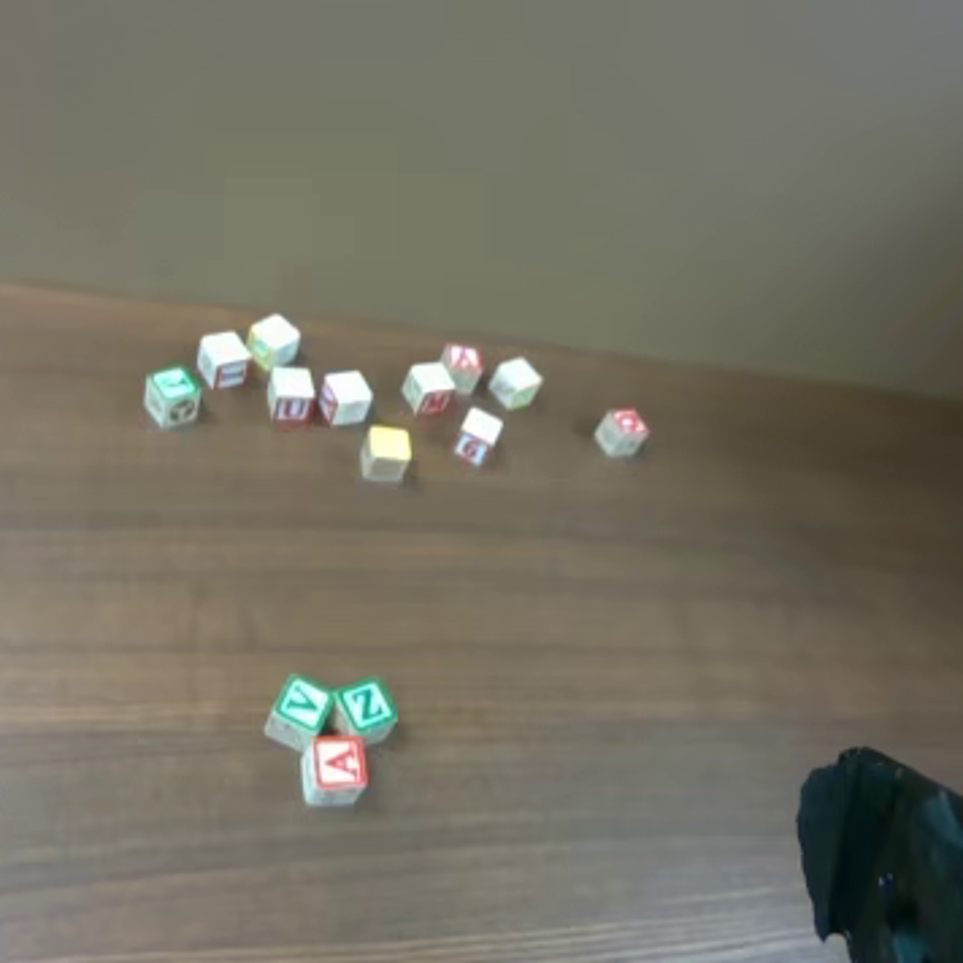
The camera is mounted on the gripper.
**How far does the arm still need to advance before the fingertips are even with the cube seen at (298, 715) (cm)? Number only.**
33.1

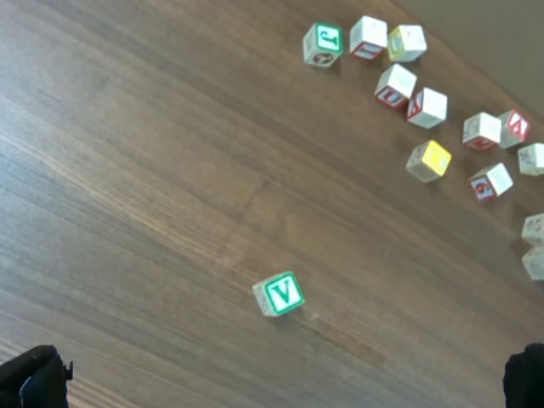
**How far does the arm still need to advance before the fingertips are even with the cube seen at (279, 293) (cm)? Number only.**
25.3

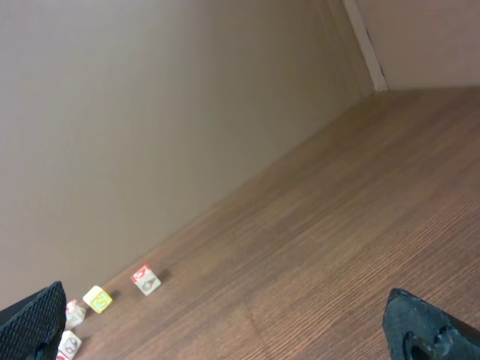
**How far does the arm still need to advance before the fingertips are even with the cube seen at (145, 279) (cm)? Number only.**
32.0

